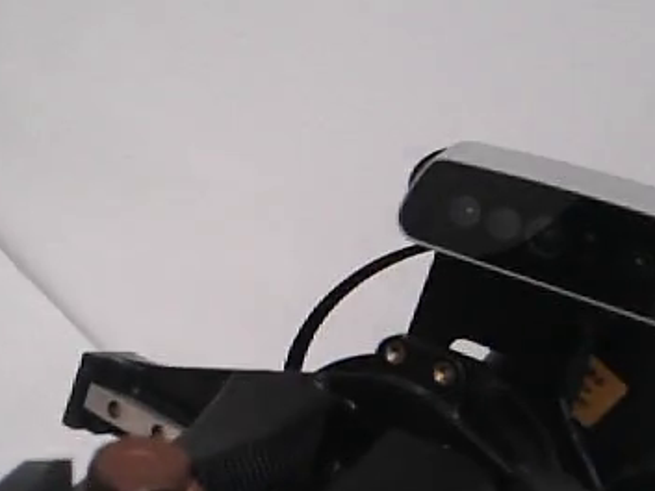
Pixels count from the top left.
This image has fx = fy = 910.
[request] What distance separates the surface at [418, 102] from the camera?
[reply] About 696 millimeters.
[request] So how far away from us is the surface at [65, 265] in this picture?
[reply] About 779 millimeters.
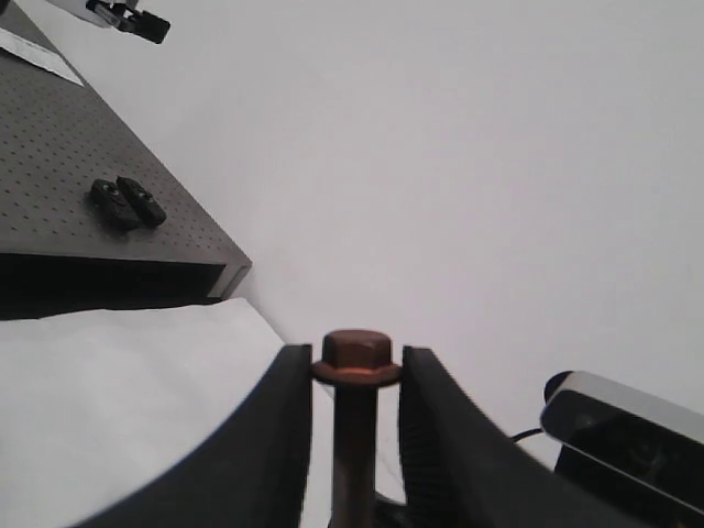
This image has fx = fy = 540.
[request] What distance separates the surface at [306, 452] from the camera?
[reply] About 106 millimeters.
[request] So how far away from us is the surface at [152, 477] in this picture?
[reply] About 512 millimeters.
